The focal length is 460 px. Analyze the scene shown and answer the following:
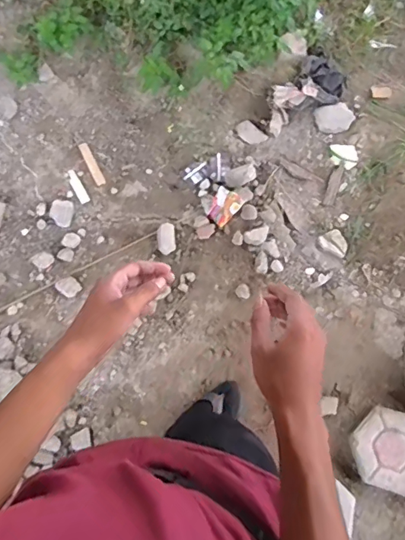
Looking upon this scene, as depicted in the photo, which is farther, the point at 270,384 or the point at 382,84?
the point at 382,84

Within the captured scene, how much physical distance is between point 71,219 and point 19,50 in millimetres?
588

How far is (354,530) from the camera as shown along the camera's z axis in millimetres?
1331

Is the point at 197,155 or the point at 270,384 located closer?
the point at 270,384

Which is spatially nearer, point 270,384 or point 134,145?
point 270,384

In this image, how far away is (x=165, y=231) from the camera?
1557 mm

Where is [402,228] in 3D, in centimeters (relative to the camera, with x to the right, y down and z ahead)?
(66.1, -14.1, 148.5)

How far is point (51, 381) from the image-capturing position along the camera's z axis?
1.577ft

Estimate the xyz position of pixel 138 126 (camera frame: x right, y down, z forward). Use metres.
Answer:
(-0.232, -0.526, 1.635)

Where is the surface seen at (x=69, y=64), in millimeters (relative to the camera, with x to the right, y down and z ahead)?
(-464, -717, 1542)

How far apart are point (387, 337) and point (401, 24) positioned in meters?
1.19

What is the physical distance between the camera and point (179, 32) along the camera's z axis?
4.922 feet

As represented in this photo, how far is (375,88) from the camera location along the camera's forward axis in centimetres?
155.4

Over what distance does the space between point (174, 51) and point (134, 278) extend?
4.076 ft

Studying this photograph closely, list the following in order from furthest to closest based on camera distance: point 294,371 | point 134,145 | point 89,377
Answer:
point 134,145 → point 89,377 → point 294,371

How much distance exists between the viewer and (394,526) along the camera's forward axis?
4.346 feet

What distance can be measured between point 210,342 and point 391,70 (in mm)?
1176

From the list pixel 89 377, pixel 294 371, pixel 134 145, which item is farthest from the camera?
pixel 134 145

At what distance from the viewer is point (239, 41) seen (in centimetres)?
146.3

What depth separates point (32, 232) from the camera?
5.088 feet

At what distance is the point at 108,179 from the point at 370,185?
90.7 centimetres

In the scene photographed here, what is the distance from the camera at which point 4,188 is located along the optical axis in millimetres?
1539

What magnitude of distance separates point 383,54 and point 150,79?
880 mm
